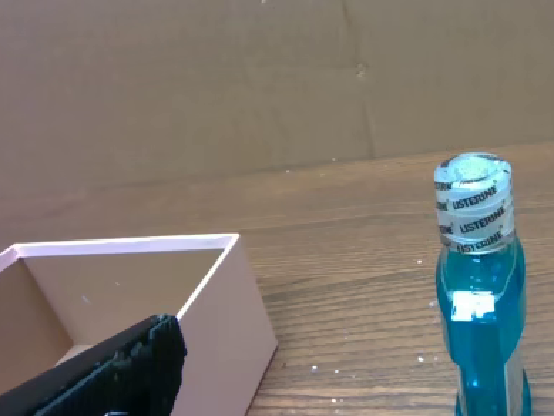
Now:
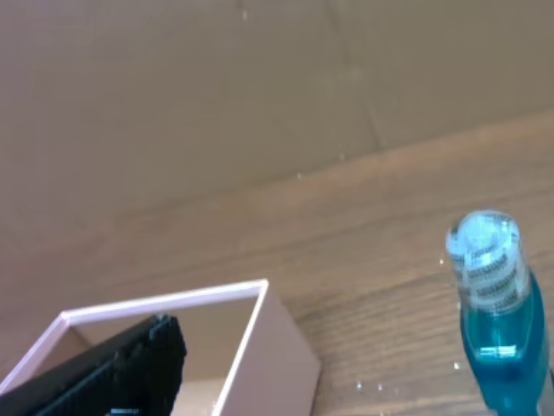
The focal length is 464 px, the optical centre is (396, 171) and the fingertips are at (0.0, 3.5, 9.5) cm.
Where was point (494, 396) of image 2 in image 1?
[462, 351]
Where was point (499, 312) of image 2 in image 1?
[480, 250]
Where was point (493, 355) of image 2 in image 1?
[467, 295]
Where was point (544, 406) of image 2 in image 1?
[512, 377]
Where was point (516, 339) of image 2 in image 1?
[493, 285]
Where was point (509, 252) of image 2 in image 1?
[499, 186]
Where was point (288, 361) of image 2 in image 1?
[243, 321]
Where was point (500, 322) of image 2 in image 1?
[479, 265]
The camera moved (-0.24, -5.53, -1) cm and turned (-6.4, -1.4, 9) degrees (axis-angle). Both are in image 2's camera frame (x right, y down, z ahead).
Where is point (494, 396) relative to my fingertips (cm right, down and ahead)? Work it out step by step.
In image 1: (462, 351)
Lens distortion: small
With the camera's turn undone = (462, 351) rotated by (6.4, 1.4, -9) degrees = (494, 282)
Disparity in y = 282 - 396 = -114 px
Pixels from centre = 282 - 171 = 111 px
Depth = (focal length * move down - pixels from centre * move ahead) / disparity = (464 * (-5.53) - 111 * (-1)) / (-114) = (-2565.92 - (-111)) / (-114) = -2454.92 / (-114) = 21.5 cm
Right of the camera = (x - centre x) * depth / focal length = (494 - 396) * 21.5 / 464 = 4.5 cm
Down from the camera = (y - centre y) * depth / focal length = (396 - 171) * 21.5 / 464 = 10.4 cm
Offset = (right, down, depth) - fingertips = (4.5, 10.4, 21.5) - (0.0, 3.5, 9.5) = (4.5, 6.9, 12.0) cm
Between the fingers? no
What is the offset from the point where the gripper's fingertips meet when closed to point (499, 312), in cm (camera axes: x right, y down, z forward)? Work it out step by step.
In image 1: (480, 250)
Lens distortion: small
With the camera's turn undone = (480, 250) rotated by (6.4, 1.4, -9) degrees = (498, 183)
Disparity in y = 183 - 312 = -129 px
Pixels from centre = 183 - 171 = 12 px
Depth = (focal length * move down - pixels from centre * move ahead) / disparity = (464 * (-5.53) - 12 * (-1)) / (-129) = (-2565.92 - (-12)) / (-129) = -2553.92 / (-129) = 19.8 cm
Right of the camera = (x - centre x) * depth / focal length = (499 - 396) * 19.8 / 464 = 4.4 cm
Down from the camera = (y - centre y) * depth / focal length = (312 - 171) * 19.8 / 464 = 6.0 cm
Offset = (right, down, depth) - fingertips = (4.4, 6.0, 19.8) - (0.0, 3.5, 9.5) = (4.4, 2.5, 10.3) cm
Between the fingers? no
